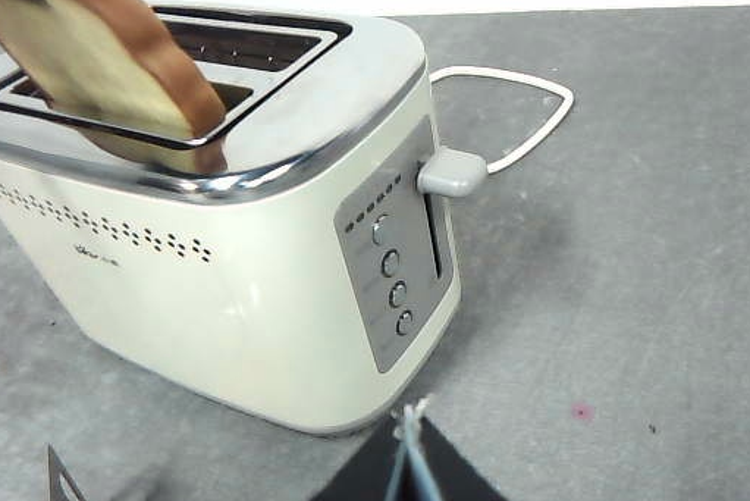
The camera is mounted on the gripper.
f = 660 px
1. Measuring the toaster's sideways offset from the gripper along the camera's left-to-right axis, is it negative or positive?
negative
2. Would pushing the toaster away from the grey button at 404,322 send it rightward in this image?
no
